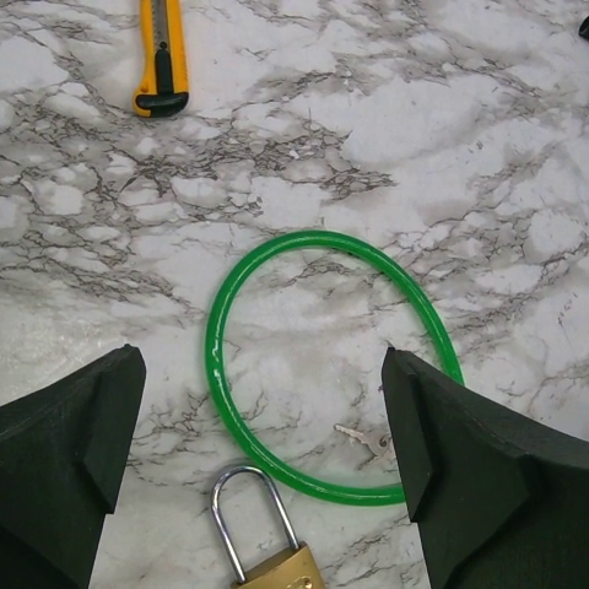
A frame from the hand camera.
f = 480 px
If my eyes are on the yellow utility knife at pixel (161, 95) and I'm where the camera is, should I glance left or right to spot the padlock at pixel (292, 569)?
Right
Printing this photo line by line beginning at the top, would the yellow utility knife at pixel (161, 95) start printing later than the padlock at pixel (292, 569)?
No
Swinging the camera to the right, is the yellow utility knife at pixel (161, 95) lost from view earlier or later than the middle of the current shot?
Earlier
